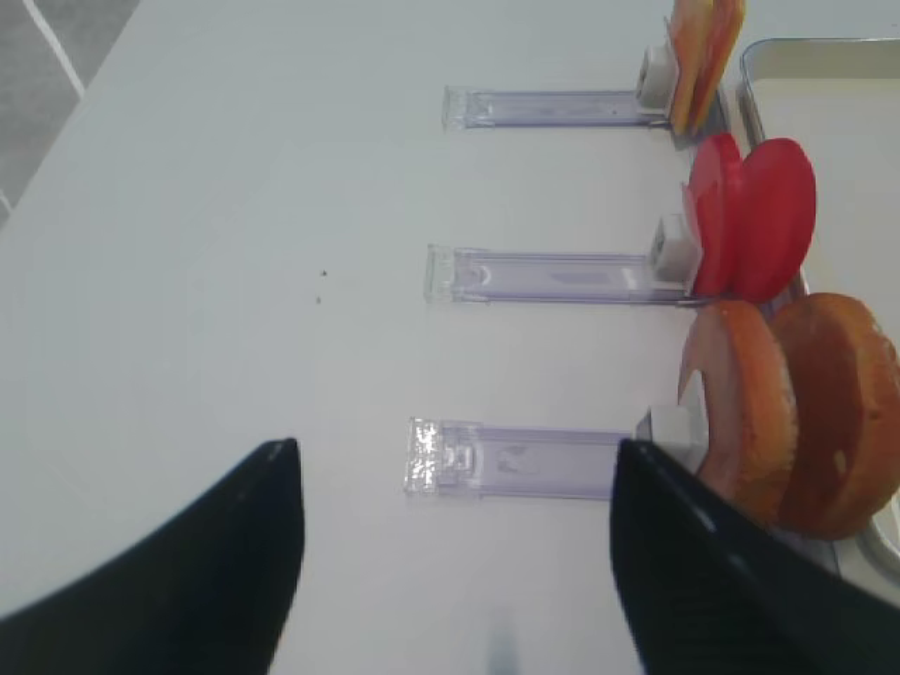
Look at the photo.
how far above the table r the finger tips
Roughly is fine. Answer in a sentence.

The drop is 0.20 m.

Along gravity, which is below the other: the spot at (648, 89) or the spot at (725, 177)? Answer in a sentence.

The spot at (648, 89) is lower.

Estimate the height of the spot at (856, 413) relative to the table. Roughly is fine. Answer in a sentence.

It's 0.09 m up.

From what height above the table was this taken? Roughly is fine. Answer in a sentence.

It's 0.32 m up.

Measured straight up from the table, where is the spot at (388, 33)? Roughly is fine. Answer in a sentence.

Its height is 0.00 m.

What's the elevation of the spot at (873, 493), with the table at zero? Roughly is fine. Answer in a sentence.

Its height is 0.07 m.

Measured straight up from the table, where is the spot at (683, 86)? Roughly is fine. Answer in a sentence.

It's 0.04 m up.

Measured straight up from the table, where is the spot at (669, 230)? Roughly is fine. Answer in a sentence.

It's 0.04 m up.

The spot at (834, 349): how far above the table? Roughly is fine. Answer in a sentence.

Its height is 0.09 m.

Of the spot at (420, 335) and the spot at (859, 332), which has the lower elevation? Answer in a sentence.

The spot at (420, 335) is lower.

